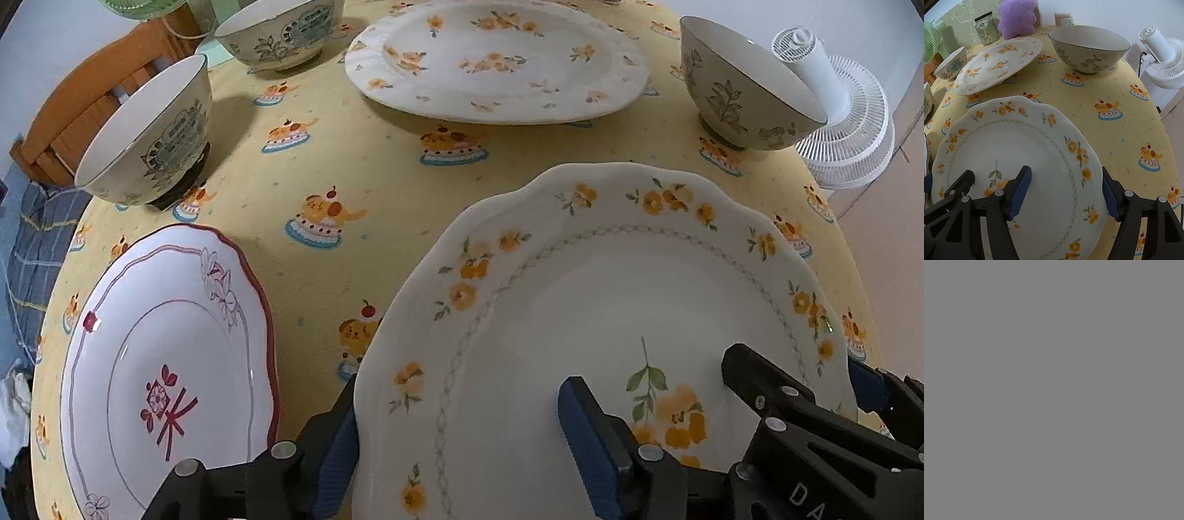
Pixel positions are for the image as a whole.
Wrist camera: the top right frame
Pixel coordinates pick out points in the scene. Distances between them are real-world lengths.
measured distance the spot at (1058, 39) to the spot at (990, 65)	170 millimetres
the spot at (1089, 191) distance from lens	88 millimetres
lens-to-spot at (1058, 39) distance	165 millimetres
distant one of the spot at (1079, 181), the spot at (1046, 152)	the spot at (1046, 152)
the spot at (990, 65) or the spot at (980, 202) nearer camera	the spot at (980, 202)
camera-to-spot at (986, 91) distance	200 millimetres
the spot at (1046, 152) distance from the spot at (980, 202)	79 millimetres
